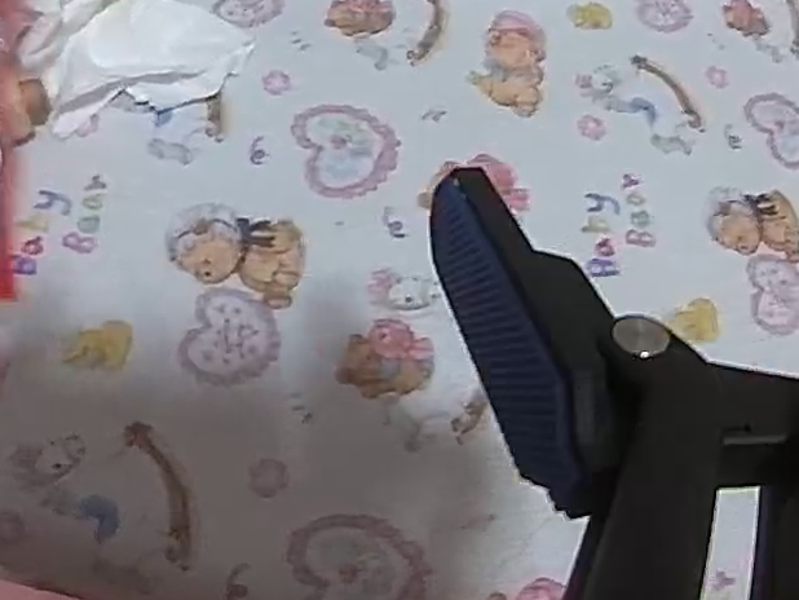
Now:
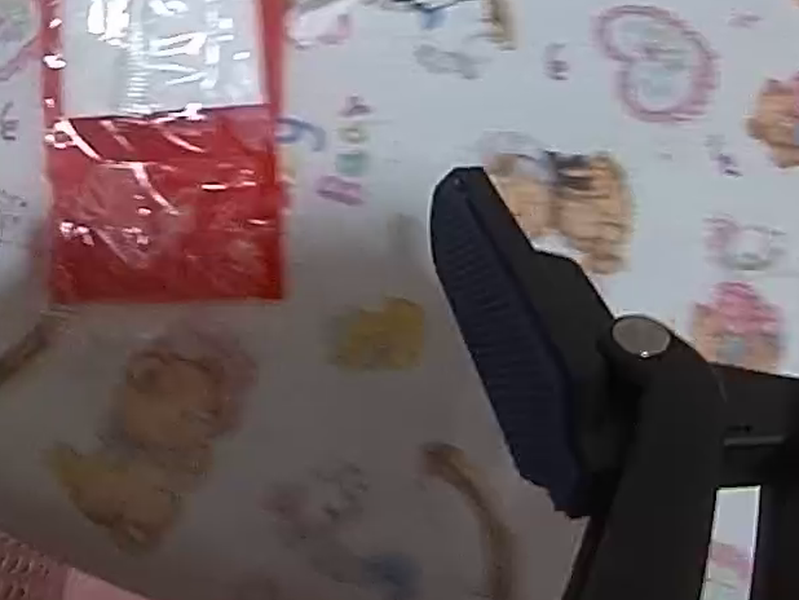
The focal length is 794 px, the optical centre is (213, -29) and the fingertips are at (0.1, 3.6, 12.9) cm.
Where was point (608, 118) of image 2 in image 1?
[294, 193]
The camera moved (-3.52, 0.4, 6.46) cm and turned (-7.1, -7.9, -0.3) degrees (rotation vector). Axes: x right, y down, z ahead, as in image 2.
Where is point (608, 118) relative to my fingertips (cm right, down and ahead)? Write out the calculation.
Same point in image 1: (294, 193)
Lens distortion: too large to triangulate
Depth by eye: about 16.3 cm
Right of the camera: about 9.0 cm
Down from the camera: about 3.3 cm
From the fingertips = (right, down, depth) - fingertips = (9.0, 3.3, 16.3) - (0.1, 3.6, 12.9) = (8.9, -0.3, 3.4) cm
Is that point where the fingertips would close? no
